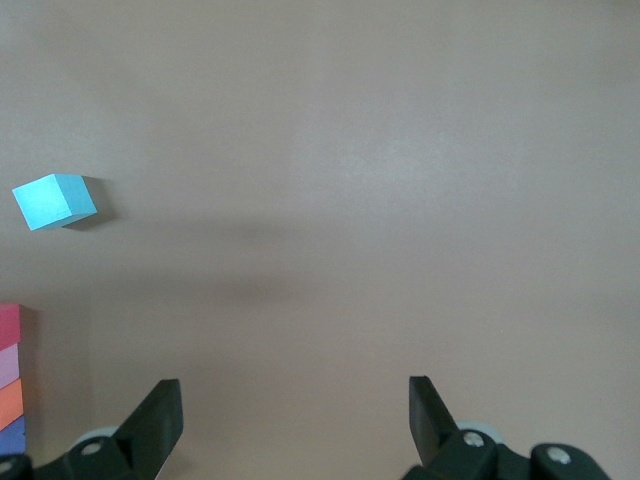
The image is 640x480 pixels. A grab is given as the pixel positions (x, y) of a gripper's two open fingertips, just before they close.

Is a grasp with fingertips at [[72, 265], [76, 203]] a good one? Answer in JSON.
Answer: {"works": false, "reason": "finger_hits_object"}

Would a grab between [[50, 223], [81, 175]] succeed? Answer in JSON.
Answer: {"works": false, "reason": "finger_hits_object"}

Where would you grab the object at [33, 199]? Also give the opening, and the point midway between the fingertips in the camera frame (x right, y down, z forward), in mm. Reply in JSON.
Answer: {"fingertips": [[55, 232], [60, 169]], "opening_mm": 89, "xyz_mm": [-369, -56, 535]}

